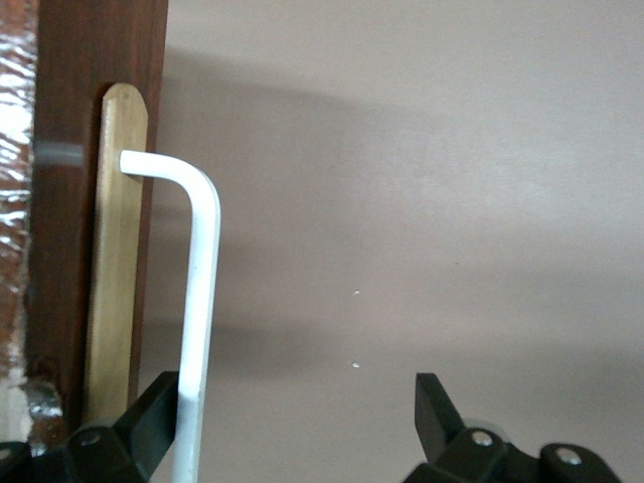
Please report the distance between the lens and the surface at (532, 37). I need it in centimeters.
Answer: 27.1 cm.
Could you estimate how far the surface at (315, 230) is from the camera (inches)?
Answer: It's roughly 11.0 in from the lens.
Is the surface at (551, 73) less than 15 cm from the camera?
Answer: no
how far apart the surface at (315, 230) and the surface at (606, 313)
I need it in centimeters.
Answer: ~22.9 cm
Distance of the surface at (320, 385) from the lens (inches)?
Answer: Maybe 11.4 in.
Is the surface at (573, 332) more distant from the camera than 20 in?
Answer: no
